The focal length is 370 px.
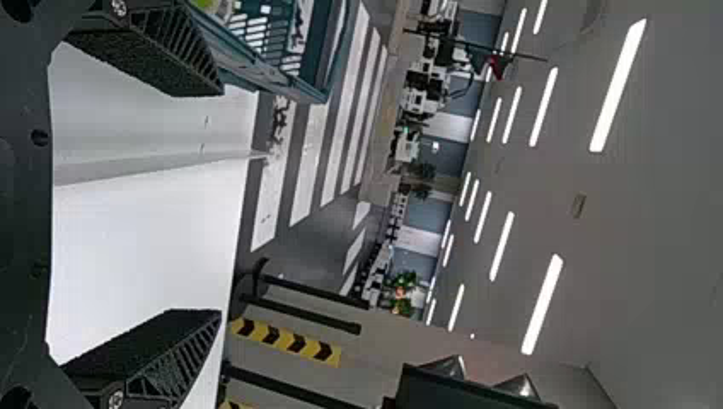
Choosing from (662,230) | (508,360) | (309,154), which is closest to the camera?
(662,230)

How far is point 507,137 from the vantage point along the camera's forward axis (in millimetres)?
8219

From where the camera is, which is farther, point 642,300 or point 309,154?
point 309,154

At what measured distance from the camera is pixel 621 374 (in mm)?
2536

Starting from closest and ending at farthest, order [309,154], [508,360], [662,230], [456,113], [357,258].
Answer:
[662,230] → [508,360] → [309,154] → [357,258] → [456,113]

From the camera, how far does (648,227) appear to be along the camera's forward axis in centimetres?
263.3

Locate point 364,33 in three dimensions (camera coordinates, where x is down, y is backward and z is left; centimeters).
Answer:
(-194.4, -421.6, -2.7)

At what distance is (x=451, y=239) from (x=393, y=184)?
5578 mm

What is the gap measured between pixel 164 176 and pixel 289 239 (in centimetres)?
306.7

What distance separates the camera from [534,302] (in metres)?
4.389

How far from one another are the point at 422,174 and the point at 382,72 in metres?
9.333

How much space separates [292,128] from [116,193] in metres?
2.535

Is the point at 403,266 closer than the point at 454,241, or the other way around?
the point at 454,241

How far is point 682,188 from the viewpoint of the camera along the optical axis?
239.8 centimetres

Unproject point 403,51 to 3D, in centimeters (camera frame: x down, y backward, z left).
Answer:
(-261.2, -637.4, -71.8)

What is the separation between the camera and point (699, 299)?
6.739 feet

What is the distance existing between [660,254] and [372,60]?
155.36 inches

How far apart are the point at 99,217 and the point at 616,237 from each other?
356.2cm

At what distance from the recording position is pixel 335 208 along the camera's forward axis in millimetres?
5066

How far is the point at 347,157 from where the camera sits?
4964mm

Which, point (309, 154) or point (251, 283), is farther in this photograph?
point (309, 154)

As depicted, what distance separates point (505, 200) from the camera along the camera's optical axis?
7064 millimetres

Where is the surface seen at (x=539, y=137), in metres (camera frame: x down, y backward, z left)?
(-1.042, -5.837, -2.820)
